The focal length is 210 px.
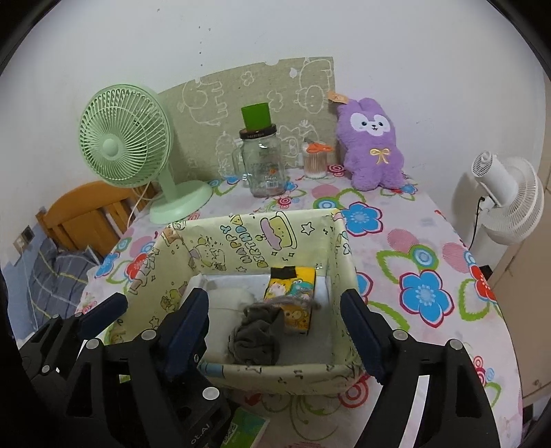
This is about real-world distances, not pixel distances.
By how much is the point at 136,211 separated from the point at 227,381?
722mm

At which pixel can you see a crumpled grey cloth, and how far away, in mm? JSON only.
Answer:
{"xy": [255, 341], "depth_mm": 159}

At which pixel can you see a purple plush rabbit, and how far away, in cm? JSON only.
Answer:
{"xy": [371, 145], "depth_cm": 36.1}

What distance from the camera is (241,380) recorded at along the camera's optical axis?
109 mm

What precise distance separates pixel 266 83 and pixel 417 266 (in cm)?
47.5

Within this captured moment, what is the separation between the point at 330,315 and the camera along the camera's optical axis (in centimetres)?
20.7

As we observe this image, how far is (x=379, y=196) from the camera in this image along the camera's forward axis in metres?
0.38

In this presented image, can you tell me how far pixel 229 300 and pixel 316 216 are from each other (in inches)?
4.95

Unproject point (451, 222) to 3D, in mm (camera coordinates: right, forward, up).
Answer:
(687, 604, 54)

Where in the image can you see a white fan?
(506, 200)

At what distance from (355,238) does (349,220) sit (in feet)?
0.15

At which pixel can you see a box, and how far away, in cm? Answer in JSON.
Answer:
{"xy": [241, 374], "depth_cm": 10.0}

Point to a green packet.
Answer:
[246, 431]

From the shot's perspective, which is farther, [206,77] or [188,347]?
[206,77]

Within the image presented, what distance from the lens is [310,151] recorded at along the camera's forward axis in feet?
1.28

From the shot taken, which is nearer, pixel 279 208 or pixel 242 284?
pixel 242 284

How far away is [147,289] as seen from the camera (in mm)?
179

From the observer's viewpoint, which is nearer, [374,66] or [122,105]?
[122,105]

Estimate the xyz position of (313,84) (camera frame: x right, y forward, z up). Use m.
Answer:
(0.090, 0.392, 0.349)

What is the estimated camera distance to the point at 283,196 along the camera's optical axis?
0.43 m

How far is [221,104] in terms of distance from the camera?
431 millimetres

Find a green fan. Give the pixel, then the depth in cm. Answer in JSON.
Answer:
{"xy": [124, 141], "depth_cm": 26.7}

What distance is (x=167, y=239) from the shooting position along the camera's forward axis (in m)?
0.22
